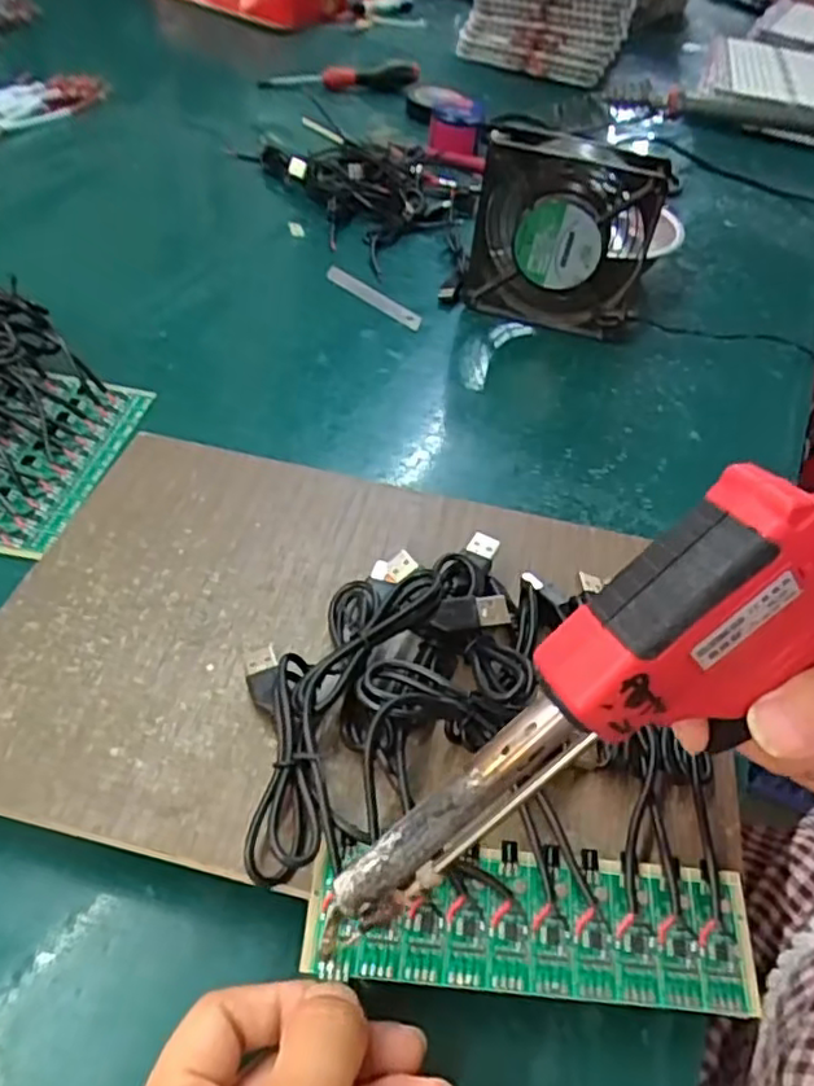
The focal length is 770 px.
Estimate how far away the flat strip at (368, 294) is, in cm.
57.5
